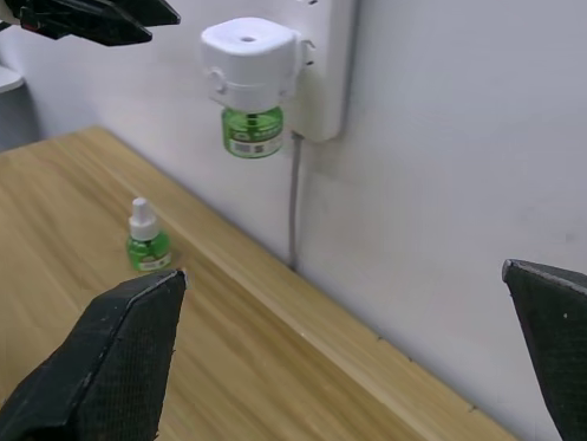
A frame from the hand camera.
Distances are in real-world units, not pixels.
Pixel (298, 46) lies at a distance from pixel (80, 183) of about forty-three centimetres.
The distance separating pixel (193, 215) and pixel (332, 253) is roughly twenty centimetres.
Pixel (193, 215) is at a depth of fifty-eight centimetres.
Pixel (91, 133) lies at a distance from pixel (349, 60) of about fifty-six centimetres.
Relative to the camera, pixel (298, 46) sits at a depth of thirty-three centimetres.
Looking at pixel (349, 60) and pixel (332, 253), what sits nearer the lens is pixel (349, 60).
